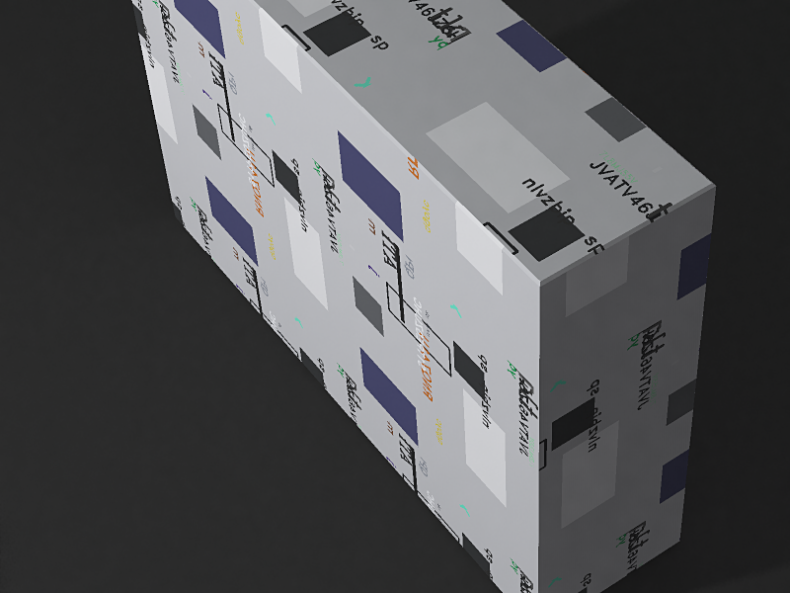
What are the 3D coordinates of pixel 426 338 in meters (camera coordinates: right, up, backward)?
(0.009, -0.012, -0.550)

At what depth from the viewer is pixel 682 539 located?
608mm

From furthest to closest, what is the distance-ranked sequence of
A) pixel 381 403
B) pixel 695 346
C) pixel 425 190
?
pixel 381 403 → pixel 695 346 → pixel 425 190

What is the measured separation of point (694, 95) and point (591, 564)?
8.94 inches

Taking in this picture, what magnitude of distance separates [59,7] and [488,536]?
1.057 ft

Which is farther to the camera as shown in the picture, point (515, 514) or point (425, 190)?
point (515, 514)

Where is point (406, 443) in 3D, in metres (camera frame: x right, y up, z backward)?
(0.004, -0.046, -0.608)

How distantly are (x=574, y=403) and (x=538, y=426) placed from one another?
1.2cm

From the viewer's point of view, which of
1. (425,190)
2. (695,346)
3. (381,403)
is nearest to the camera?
(425,190)

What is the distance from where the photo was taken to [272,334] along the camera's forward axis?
26.40 inches

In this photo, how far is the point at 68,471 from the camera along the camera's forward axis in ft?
2.09

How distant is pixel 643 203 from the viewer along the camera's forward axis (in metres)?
0.48

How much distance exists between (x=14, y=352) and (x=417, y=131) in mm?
224

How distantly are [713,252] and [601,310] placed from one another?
7.95 inches

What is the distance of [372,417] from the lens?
0.62 m

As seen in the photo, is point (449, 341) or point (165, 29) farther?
point (165, 29)

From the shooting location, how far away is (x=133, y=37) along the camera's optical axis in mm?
775

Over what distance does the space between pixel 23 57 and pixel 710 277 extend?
0.28m

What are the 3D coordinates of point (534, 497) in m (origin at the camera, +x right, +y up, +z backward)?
(0.038, -0.055, -0.537)

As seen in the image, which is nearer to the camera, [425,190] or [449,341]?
[425,190]

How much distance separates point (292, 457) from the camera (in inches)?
25.04

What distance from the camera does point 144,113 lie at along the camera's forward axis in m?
0.75

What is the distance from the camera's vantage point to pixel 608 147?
0.50m
